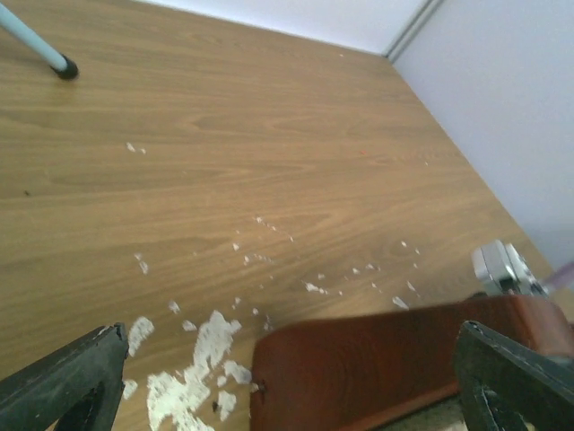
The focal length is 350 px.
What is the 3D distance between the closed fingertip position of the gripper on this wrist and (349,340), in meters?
0.113

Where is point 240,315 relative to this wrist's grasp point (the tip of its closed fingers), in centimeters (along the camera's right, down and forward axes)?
(-3.8, 4.6, 19.8)

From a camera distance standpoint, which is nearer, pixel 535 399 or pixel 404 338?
pixel 535 399

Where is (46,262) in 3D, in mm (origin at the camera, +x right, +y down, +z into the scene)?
(-169, 30, 245)

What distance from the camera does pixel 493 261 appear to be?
0.254 m

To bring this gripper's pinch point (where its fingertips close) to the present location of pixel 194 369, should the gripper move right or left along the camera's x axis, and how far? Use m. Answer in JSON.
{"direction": "left", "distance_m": 0.067}

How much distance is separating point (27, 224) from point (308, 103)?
39.9cm

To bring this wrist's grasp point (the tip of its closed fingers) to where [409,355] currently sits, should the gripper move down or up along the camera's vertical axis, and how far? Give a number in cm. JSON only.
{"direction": "down", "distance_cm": 3.2}

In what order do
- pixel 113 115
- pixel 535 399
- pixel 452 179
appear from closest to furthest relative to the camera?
pixel 535 399
pixel 113 115
pixel 452 179

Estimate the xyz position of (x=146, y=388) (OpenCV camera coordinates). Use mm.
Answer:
(-93, 113, 233)

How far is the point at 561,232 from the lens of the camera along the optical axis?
642 millimetres

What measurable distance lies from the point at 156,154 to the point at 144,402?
0.219 meters

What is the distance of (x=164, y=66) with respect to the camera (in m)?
0.420

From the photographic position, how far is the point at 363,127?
57.2 cm

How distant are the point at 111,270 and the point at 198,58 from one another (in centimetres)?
31.9

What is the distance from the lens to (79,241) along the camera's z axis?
0.264 metres

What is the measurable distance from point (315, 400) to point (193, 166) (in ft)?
0.812

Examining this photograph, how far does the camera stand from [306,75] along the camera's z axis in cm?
57.6

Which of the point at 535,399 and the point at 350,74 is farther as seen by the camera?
the point at 350,74

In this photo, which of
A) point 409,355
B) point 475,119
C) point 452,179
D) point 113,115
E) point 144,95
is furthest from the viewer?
point 475,119

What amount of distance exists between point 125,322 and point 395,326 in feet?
0.607

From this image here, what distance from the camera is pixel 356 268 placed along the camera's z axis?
0.389 metres

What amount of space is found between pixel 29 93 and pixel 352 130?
0.412 metres

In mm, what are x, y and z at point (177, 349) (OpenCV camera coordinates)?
(-79, 95, 256)

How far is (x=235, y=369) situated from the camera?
0.268 meters

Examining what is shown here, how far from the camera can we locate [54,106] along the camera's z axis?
31.7 cm

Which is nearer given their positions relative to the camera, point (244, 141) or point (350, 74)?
point (244, 141)
